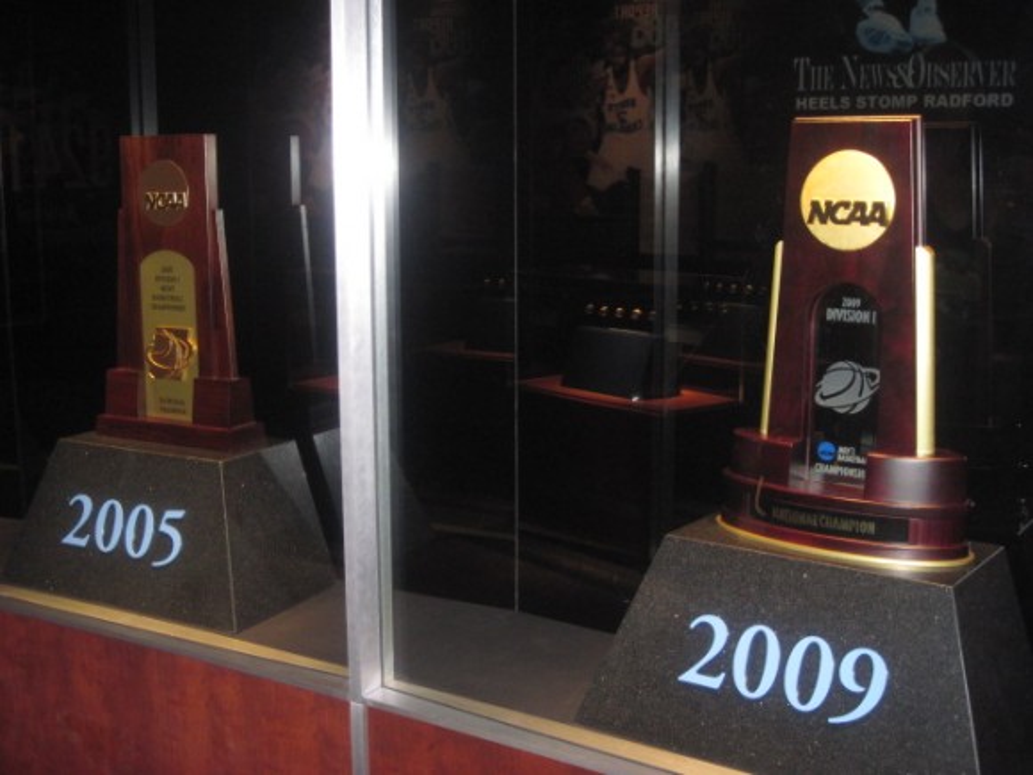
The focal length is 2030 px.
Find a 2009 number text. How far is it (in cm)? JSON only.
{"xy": [800, 658], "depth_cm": 278.8}
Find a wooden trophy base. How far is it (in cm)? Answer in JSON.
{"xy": [852, 512], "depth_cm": 277.5}
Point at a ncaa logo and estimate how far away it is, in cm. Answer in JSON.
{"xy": [848, 200], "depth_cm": 275.7}
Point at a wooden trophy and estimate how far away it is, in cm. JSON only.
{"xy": [850, 362], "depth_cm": 281.7}
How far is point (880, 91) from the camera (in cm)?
313.9
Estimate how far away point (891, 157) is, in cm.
271.7
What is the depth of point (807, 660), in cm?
278.3
